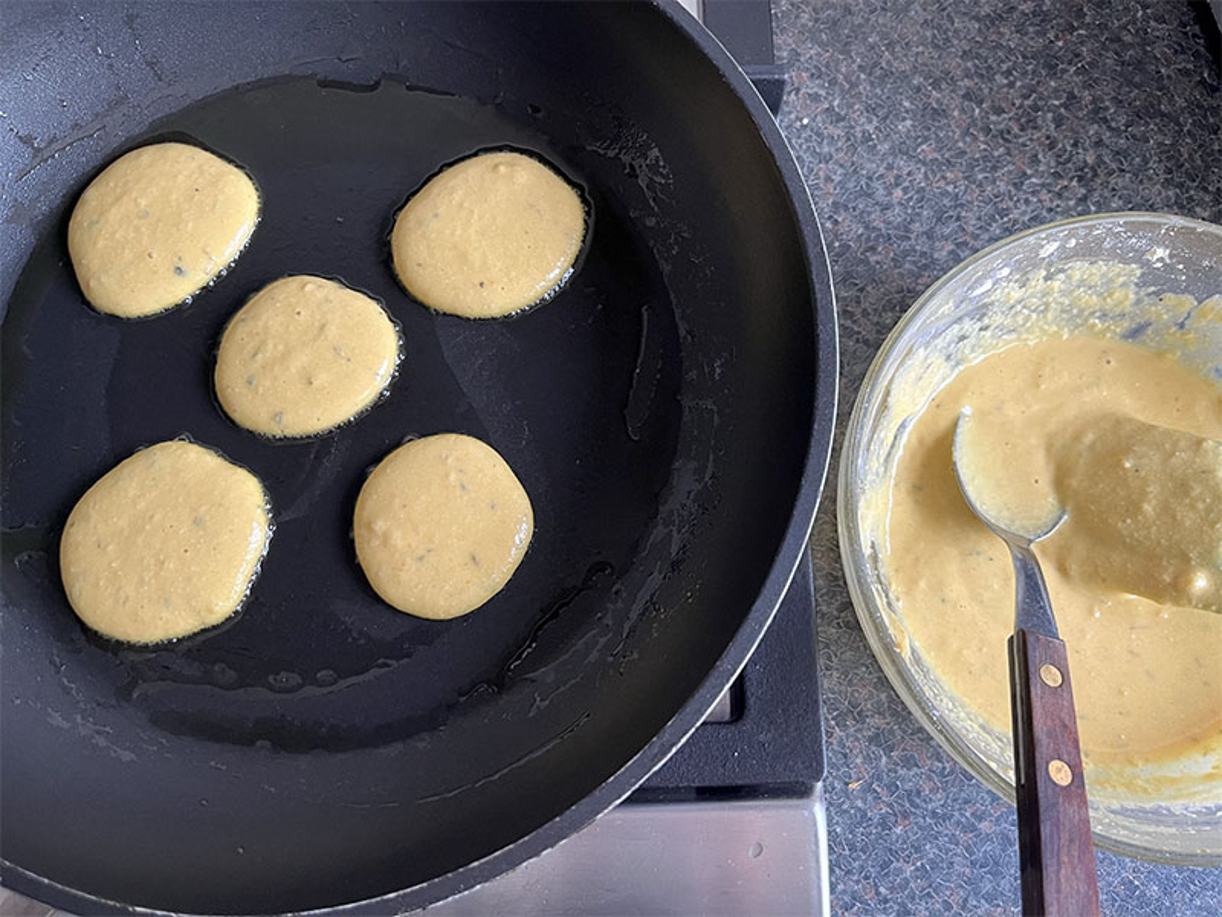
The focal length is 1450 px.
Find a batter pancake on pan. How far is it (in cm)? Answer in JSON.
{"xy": [164, 544], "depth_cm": 46.9}
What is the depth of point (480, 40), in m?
0.500
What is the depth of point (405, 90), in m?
0.502
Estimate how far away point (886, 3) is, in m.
0.535
